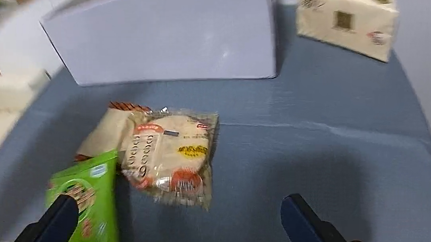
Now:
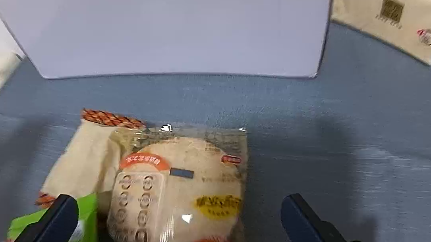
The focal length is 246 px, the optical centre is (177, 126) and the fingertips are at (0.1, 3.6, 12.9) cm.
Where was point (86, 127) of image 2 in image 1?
[111, 112]
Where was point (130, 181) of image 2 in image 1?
[139, 139]
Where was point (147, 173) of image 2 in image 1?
[150, 134]
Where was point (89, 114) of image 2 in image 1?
[113, 105]
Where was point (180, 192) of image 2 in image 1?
[169, 144]
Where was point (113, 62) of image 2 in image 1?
[130, 71]
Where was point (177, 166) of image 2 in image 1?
[169, 130]
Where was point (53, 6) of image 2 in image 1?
[89, 32]
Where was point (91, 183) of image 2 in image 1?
[113, 144]
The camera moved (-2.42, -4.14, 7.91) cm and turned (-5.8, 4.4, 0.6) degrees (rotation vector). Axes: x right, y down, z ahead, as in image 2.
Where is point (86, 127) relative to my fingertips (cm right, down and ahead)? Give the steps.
Same point in image 1: (111, 112)
Lens distortion: small
Corrected for the turn = (111, 112) rotated by (5.8, -4.4, -0.6) degrees = (89, 87)
Parallax in y = 87 - 127 = -40 px
Pixels from centre = 87 - 126 = -39 px
Depth = (focal length × move down - pixels from centre × move ahead) / parallax = (246 × (-4.14) - (-39) × 7.91) / (-40) = (-1018.44 - (-308.49)) / (-40) = -709.95 / (-40) = 17.7 cm
Right of the camera ≈ -6.9 cm
Down from the camera ≈ 0.1 cm
Offset = (right, down, depth) - fingertips = (-6.9, 0.1, 17.7) - (0.1, 3.6, 12.9) = (-7.0, -3.5, 4.8) cm
Is that point where the fingertips would close? no
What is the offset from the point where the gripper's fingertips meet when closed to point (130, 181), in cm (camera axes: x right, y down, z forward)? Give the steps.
Same point in image 1: (139, 139)
Lens distortion: small
Corrected for the turn = (139, 139) rotated by (5.8, -4.4, -0.6) degrees = (119, 115)
Parallax in y = 115 - 181 = -66 px
Pixels from centre = 115 - 126 = -11 px
Depth = (focal length × move down - pixels from centre × move ahead) / parallax = (246 × (-4.14) - (-11) × 7.91) / (-66) = (-1018.44 - (-87.01)) / (-66) = -931.43 / (-66) = 14.1 cm
Right of the camera = (x - centre x) × depth / focal length = (130 - 177) × 14.1 / 246 = -2.7 cm
Down from the camera = (y - centre y) × depth / focal length = (181 - 126) × 14.1 / 246 = 3.2 cm
Offset = (right, down, depth) - fingertips = (-2.7, 3.2, 14.1) - (0.1, 3.6, 12.9) = (-2.8, -0.4, 1.2) cm
Is that point where the fingertips would close? maybe
